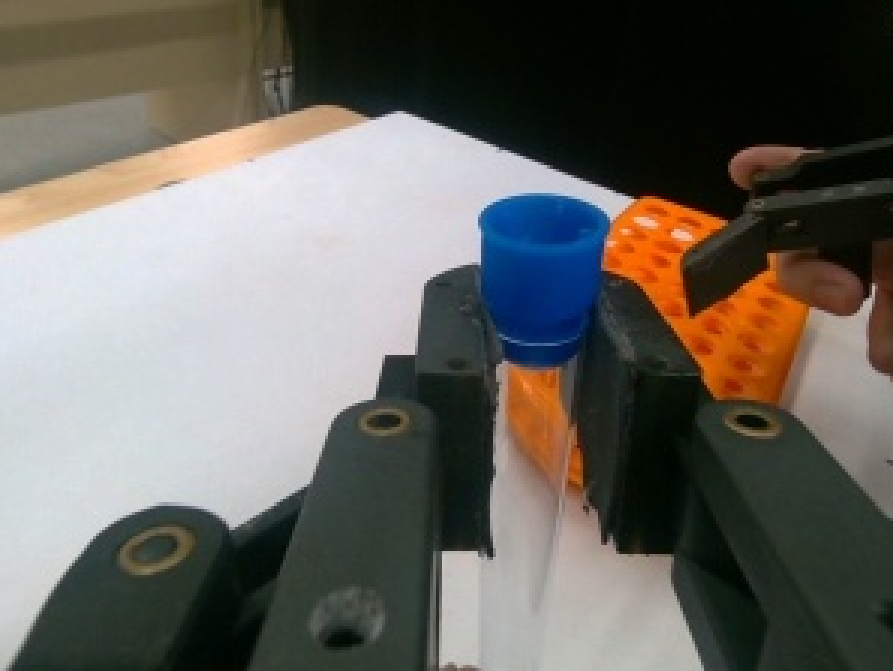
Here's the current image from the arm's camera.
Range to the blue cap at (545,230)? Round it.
10 cm.

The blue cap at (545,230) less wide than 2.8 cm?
Yes.

